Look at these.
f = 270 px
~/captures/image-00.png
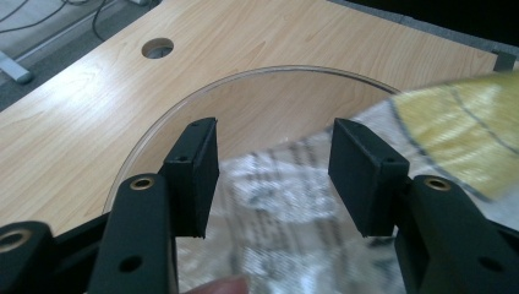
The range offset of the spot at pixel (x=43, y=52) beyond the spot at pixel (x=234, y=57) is 968mm.
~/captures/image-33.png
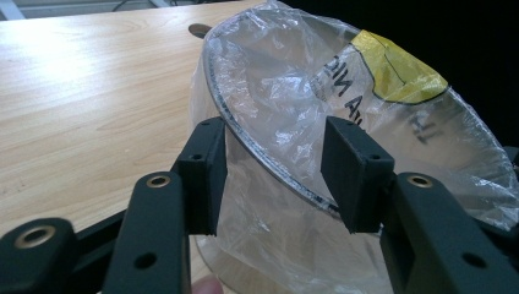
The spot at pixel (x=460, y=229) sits 57mm from the camera.
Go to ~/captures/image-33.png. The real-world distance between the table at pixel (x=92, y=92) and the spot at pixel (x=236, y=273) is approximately 243mm.
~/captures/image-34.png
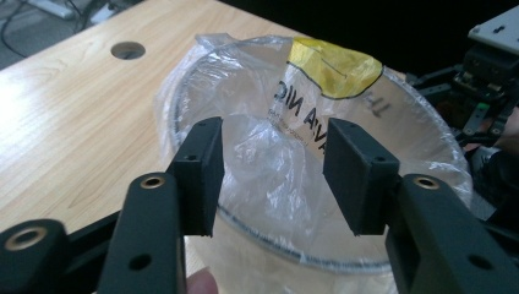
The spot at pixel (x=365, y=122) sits 200mm from the camera.
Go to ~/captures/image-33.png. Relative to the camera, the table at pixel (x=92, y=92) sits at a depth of 289mm.
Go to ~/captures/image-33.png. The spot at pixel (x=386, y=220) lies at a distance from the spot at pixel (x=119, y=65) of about 350mm.
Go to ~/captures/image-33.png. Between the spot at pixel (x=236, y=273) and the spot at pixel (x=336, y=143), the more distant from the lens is the spot at pixel (x=236, y=273).
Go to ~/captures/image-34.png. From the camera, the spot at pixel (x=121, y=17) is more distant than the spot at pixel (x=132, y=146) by 158mm.
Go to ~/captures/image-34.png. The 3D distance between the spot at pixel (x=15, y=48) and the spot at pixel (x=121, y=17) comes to 1207mm.
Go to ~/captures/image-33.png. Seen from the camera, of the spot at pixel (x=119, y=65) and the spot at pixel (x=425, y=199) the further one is the spot at pixel (x=119, y=65).
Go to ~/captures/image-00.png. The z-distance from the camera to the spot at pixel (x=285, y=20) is 434mm.
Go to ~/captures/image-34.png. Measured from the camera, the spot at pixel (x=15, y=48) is 1232mm away.
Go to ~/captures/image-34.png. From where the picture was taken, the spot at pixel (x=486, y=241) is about 54mm away.
